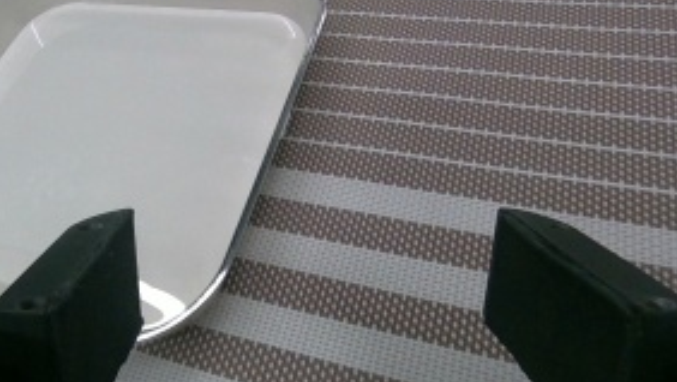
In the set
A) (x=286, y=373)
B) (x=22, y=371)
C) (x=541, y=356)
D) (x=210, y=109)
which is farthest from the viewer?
(x=210, y=109)

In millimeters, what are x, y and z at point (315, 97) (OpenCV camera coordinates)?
(-9, -33, 186)

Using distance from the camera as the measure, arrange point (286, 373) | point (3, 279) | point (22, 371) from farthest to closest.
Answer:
1. point (3, 279)
2. point (286, 373)
3. point (22, 371)

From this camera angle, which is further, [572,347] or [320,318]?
[320,318]

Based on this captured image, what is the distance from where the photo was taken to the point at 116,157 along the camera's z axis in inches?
7.01

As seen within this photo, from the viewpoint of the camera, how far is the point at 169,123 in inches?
7.25

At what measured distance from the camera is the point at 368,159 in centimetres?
16.8

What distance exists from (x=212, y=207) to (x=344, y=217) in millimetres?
42

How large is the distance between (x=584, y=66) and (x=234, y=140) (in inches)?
4.59

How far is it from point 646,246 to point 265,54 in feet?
0.447

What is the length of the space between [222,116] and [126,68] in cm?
5.3

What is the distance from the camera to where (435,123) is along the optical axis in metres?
0.174

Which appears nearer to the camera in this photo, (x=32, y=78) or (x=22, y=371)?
(x=22, y=371)

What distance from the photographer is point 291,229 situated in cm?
15.7

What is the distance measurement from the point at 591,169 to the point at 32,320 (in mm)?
150

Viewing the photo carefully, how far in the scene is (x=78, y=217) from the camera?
0.165 metres

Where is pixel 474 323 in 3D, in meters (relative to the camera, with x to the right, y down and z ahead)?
(0.034, 0.034, 0.138)

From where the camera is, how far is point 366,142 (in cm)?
17.2

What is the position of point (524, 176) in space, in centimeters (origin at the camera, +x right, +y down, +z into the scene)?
(5.3, -0.4, 16.0)

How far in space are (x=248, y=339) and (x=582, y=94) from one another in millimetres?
127

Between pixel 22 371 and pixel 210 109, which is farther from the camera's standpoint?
pixel 210 109

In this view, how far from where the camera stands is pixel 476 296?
5.57 inches

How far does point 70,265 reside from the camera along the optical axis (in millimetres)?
70
